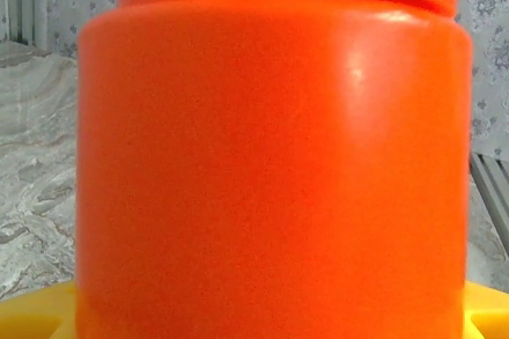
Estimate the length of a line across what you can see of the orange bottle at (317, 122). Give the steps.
True size ≈ 4.9 cm
Edge pixels: (79, 119), (468, 124)
Size in the image = sqrt((468 - 79)^2 + (124 - 119)^2) = 389 px
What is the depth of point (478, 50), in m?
0.640
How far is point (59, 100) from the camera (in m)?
0.562
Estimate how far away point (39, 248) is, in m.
0.371
